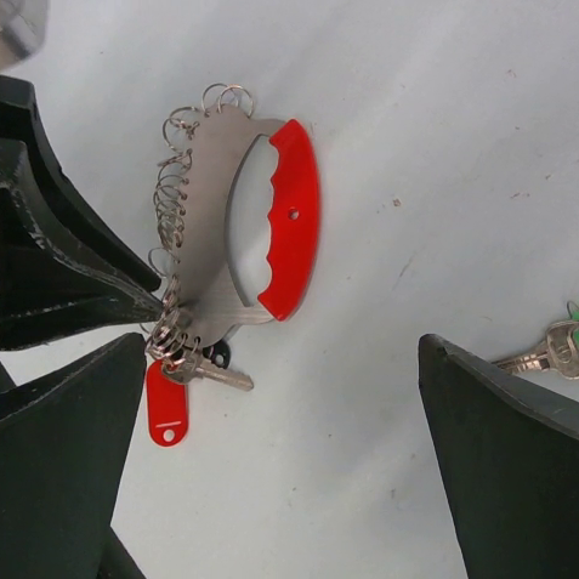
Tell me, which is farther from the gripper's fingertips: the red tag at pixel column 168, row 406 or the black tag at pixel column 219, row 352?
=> The red tag.
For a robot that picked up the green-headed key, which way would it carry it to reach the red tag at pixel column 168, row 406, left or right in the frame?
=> Left.
